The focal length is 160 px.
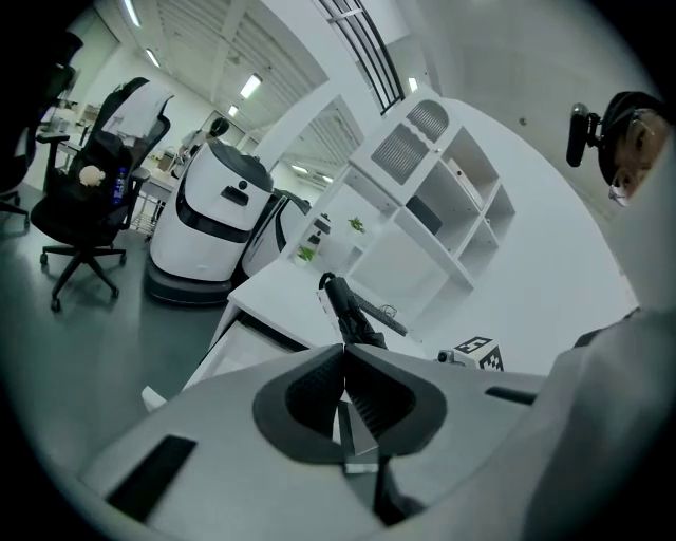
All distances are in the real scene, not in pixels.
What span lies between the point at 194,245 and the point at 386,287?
140.8 centimetres

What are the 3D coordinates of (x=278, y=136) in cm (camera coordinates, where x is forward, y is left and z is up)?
(129.2, 62.8, 134.7)

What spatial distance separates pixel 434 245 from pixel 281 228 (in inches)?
44.58

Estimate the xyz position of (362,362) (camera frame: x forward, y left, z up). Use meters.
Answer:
(0.083, -0.013, -0.054)

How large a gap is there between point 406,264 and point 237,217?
4.254 ft

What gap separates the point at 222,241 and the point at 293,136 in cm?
130.1

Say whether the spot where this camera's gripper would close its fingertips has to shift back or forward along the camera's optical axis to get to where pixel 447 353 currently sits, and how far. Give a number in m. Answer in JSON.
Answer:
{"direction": "forward", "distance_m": 0.097}

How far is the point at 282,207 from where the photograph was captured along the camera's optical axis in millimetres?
1284

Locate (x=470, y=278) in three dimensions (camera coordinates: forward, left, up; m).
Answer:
(0.768, -0.754, -0.057)

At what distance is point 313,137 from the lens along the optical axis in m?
3.092

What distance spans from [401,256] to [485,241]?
2.130 ft

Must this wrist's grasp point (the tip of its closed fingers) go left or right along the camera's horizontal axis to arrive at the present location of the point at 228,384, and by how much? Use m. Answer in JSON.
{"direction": "left", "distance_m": 0.058}

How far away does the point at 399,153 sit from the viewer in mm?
570

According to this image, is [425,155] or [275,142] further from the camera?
[275,142]

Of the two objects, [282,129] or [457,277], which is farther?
[282,129]

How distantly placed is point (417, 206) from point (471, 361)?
2.263 feet

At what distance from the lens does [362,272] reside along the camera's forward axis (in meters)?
1.449

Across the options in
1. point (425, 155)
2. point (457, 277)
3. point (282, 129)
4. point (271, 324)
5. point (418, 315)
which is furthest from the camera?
point (282, 129)

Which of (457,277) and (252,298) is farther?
(457,277)

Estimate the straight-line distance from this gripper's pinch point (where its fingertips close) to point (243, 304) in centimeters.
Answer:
29.9

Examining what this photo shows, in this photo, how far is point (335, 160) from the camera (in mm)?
3625

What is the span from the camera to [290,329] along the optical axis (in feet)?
1.149

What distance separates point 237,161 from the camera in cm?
67.4

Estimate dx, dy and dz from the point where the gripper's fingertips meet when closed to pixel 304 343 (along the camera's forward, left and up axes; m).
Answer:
(0.242, 0.091, -0.126)

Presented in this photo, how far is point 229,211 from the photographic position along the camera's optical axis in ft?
2.612

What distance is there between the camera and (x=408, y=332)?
1031 millimetres

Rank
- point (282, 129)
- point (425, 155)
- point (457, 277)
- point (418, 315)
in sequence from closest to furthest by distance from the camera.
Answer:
point (425, 155)
point (457, 277)
point (418, 315)
point (282, 129)
